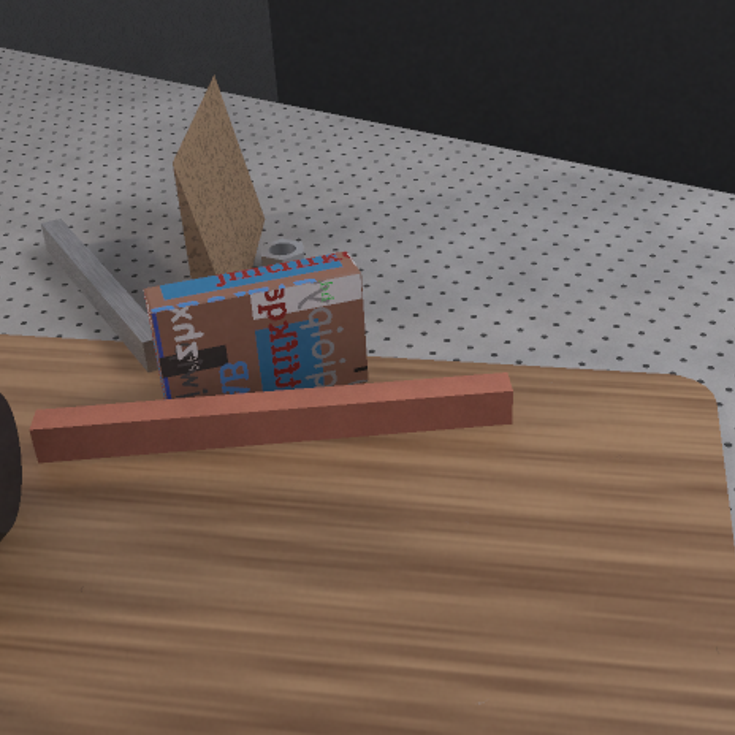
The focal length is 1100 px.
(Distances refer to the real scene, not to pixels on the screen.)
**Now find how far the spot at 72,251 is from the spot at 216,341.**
approximately 14.2 centimeters

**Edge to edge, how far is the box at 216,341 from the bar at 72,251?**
approximately 2.1 centimeters

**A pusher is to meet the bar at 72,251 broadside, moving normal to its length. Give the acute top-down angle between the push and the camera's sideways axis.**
approximately 29°

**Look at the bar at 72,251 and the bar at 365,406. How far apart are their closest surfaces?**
approximately 4.2 centimeters

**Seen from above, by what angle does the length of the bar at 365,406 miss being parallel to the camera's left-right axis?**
approximately 3°

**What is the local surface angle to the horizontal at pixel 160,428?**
approximately 89°

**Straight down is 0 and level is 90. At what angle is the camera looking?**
approximately 57°

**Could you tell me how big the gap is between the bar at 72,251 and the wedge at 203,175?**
approximately 2.2 centimeters

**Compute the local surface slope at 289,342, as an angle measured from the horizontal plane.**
approximately 90°

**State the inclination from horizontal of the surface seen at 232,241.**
approximately 78°

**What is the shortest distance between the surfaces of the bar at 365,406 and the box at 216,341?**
approximately 0.4 centimeters

